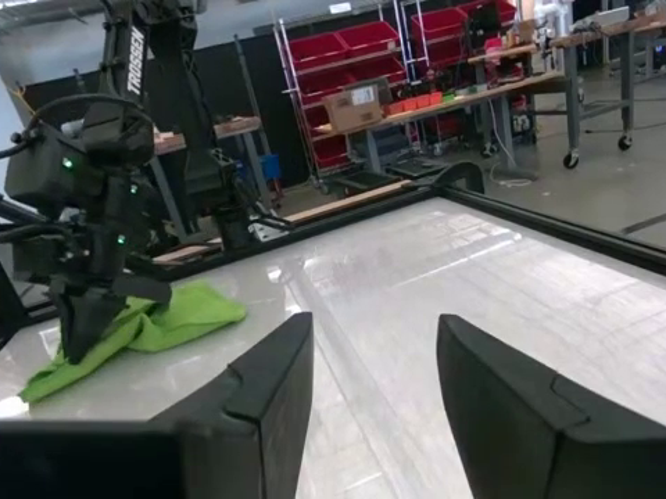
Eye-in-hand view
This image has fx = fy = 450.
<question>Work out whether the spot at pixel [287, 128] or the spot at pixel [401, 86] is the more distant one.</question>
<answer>The spot at pixel [287, 128].</answer>
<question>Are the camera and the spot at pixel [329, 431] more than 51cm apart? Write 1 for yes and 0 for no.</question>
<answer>0</answer>
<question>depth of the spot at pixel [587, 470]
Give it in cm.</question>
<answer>Roughly 5cm.</answer>
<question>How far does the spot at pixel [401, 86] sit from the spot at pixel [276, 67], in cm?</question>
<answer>Roughly 134cm.</answer>
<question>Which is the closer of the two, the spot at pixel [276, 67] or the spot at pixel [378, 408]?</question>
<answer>The spot at pixel [378, 408].</answer>
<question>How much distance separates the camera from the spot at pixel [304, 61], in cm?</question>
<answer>Roughly 397cm.</answer>
